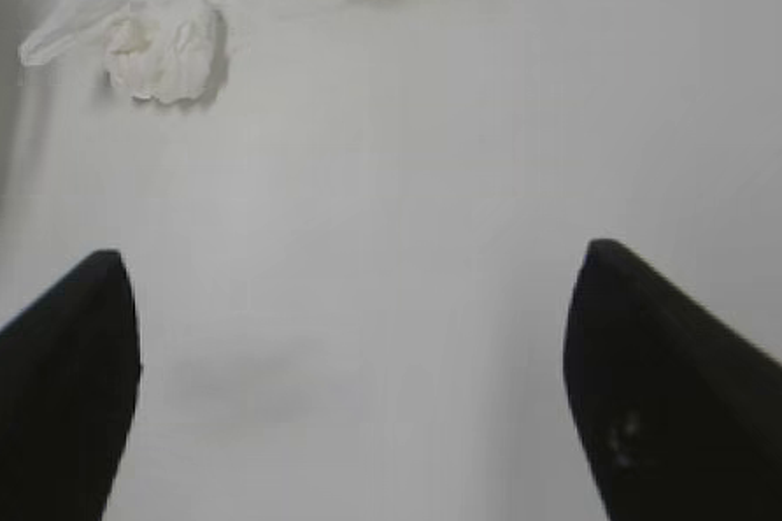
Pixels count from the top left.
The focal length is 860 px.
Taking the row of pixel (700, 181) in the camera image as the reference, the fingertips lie below it.
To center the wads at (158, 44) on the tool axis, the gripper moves 0.073 m to the left and 0.033 m down.
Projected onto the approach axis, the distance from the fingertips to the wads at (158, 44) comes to 0.225 m.
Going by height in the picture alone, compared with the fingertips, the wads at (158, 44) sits higher.
